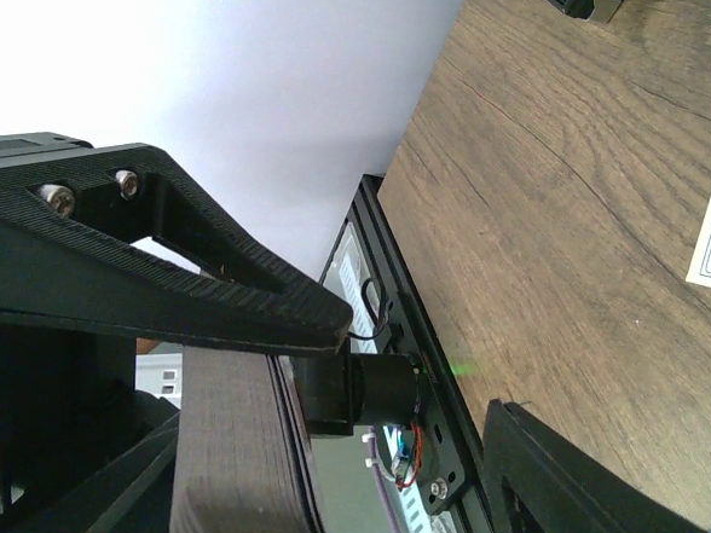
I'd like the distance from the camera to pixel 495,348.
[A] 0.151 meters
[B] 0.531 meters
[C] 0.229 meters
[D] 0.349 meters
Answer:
[D] 0.349 meters
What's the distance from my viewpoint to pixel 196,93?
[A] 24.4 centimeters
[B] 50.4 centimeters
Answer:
[B] 50.4 centimeters
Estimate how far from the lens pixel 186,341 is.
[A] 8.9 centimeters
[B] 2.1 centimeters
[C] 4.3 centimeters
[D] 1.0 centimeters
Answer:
[A] 8.9 centimeters
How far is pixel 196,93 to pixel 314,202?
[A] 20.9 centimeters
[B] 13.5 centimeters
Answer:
[A] 20.9 centimeters
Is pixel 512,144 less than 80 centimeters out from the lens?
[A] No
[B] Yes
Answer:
[B] Yes
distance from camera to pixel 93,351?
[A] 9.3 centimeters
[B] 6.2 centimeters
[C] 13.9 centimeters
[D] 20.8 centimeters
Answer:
[C] 13.9 centimeters
